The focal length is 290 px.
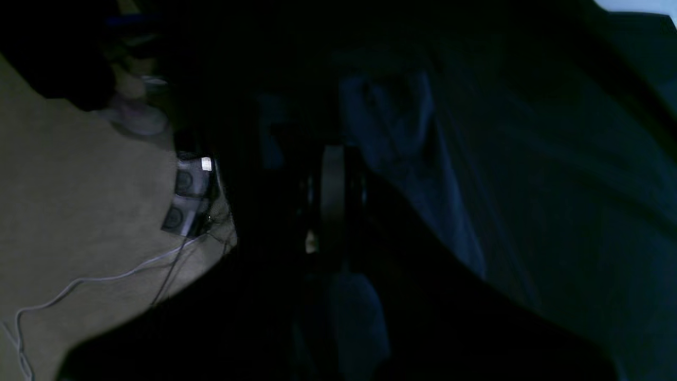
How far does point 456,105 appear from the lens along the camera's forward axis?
1.035 feet

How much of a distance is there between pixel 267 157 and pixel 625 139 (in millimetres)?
415

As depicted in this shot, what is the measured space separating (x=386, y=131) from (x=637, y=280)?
1.027 feet

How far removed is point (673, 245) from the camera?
0.320 metres

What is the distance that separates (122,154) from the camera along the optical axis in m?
1.063

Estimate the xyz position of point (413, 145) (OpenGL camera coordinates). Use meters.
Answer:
(0.075, 0.046, -0.294)

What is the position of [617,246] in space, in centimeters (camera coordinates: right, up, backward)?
(30.1, -6.0, -31.0)

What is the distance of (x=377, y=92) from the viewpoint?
303mm

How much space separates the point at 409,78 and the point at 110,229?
1.142 m

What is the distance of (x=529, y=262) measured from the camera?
0.959 feet

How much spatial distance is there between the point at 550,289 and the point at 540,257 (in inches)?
1.28

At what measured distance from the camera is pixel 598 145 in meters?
0.333

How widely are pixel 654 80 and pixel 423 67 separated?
0.318m

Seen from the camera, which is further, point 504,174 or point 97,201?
point 97,201

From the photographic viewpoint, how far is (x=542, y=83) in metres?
0.339

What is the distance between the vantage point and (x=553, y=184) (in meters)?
0.314

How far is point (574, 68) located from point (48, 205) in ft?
4.792

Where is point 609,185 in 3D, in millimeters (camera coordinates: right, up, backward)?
(306, 6, -324)

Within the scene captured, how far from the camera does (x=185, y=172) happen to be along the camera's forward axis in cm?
105.8

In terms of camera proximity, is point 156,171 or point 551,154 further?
point 156,171

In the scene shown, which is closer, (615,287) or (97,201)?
(615,287)
